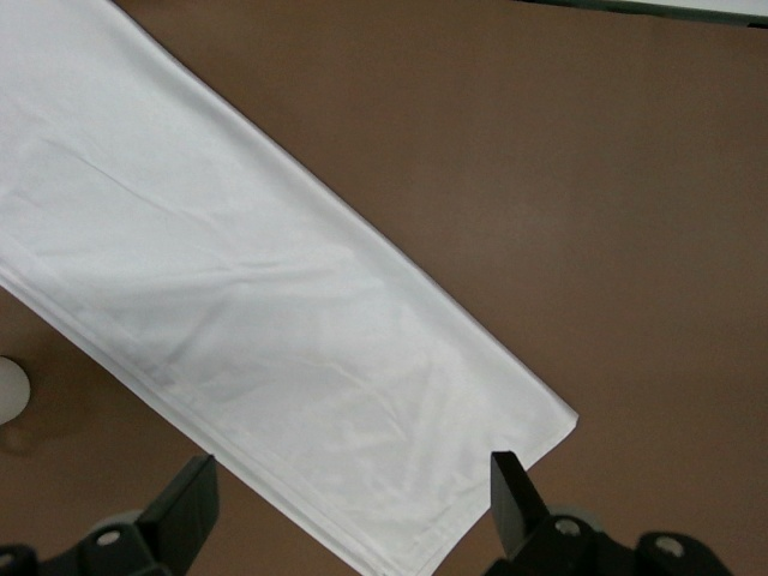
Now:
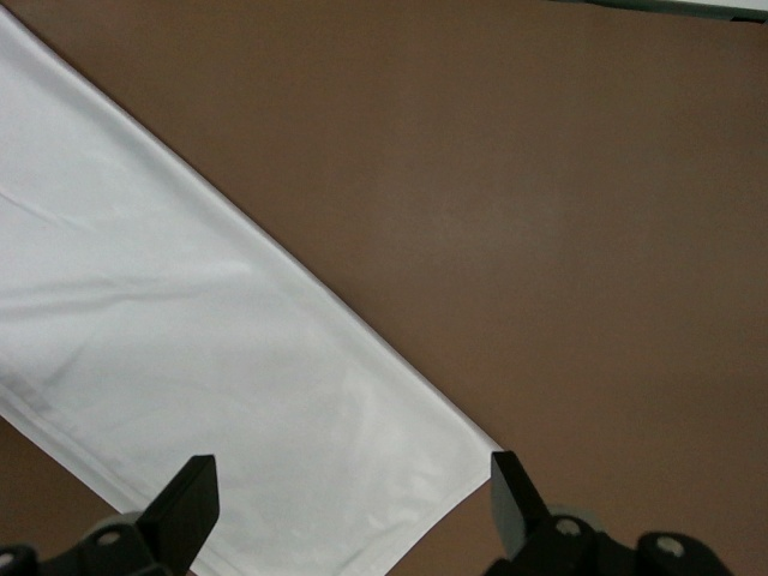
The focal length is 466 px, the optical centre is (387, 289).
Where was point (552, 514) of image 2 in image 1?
on the gripper
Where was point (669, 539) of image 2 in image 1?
on the gripper
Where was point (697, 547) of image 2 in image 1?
on the gripper
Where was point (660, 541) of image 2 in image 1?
on the gripper
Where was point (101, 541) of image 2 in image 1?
on the gripper
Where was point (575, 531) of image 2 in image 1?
on the gripper
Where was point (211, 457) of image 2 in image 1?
on the gripper
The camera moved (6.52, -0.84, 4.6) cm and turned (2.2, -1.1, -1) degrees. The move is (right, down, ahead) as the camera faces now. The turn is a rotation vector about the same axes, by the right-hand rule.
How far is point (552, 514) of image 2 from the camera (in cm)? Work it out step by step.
Match in image 1: it moves with the camera, so can't triangulate
Depth ≈ 11.6 cm
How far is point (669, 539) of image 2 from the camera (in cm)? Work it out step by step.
Match in image 1: it moves with the camera, so can't triangulate
Depth ≈ 9.7 cm
